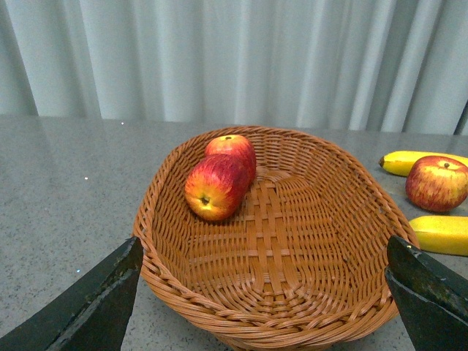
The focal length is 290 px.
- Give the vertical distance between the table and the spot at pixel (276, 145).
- ~4.8 centimetres
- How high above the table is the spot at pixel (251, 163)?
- ~5.6 centimetres
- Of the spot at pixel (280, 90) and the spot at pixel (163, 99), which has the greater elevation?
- The spot at pixel (280, 90)
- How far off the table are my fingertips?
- ~15.1 centimetres
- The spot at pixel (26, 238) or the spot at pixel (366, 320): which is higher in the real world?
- The spot at pixel (366, 320)
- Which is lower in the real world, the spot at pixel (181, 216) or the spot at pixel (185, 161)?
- The spot at pixel (181, 216)
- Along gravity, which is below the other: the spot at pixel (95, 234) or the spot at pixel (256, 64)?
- The spot at pixel (95, 234)
